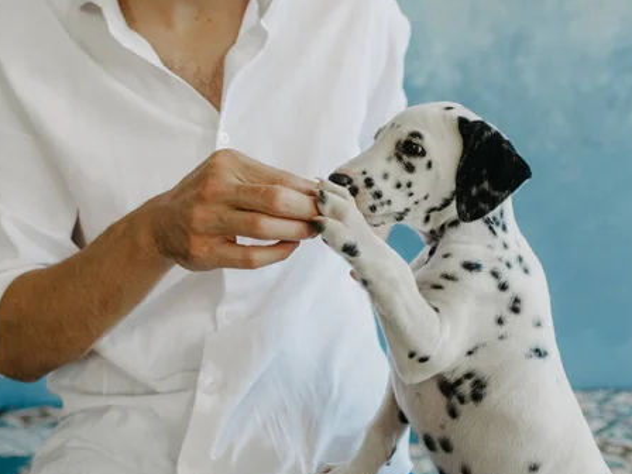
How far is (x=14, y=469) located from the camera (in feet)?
6.90

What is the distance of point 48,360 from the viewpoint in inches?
43.2

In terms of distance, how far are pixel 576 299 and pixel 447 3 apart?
3.12 feet

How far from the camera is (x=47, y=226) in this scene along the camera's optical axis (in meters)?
1.18

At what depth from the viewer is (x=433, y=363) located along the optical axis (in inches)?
29.6

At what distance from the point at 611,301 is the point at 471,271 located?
6.08 ft

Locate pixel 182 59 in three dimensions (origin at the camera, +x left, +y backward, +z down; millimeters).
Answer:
(196, -1213, -260)

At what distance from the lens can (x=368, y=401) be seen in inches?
47.4

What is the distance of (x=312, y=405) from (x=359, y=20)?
58 cm

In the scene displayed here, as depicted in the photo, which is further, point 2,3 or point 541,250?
point 541,250

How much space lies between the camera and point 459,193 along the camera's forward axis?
2.62 feet

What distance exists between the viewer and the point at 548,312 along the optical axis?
2.75 ft

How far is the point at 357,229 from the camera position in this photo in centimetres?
72

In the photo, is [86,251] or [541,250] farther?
[541,250]

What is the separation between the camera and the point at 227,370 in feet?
3.61

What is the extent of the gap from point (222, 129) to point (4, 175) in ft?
1.03

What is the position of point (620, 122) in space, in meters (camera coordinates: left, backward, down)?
(-0.88, -2.39, -0.33)

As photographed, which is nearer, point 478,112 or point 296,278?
point 296,278

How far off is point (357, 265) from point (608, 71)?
6.23 feet

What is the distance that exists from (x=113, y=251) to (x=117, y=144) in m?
0.23

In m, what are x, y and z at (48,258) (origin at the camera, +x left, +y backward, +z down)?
(0.38, -1.17, 0.03)
